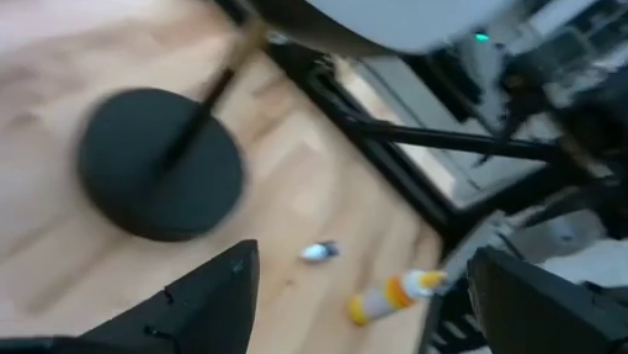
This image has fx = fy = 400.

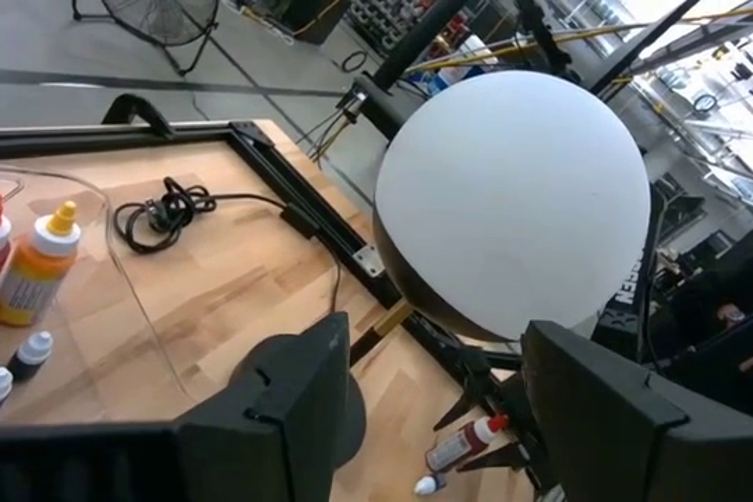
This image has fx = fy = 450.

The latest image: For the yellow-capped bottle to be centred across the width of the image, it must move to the right.
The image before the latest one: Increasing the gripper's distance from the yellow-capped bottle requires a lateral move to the left.
